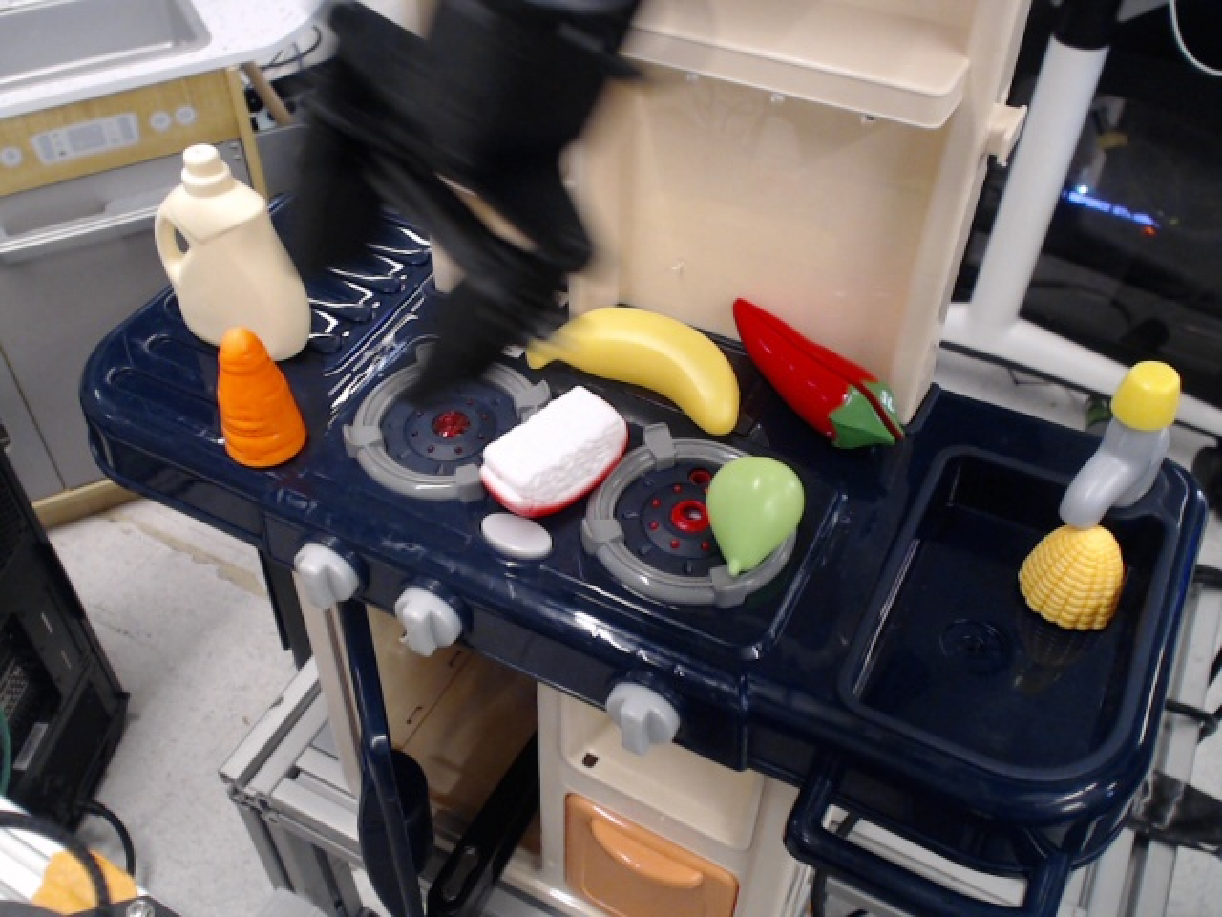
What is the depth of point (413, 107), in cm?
25.7
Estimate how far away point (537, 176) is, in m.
0.27
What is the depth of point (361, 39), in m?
0.28
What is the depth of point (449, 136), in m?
0.25
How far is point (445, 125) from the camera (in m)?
0.25
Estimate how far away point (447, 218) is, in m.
0.28
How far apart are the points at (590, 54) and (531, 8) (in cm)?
3.7
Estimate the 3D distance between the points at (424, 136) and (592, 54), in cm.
4.2
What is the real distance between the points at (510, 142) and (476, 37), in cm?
3.5
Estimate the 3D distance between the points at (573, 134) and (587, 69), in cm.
2.1
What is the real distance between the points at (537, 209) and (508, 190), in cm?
0.8
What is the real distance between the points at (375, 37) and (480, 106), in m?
0.05
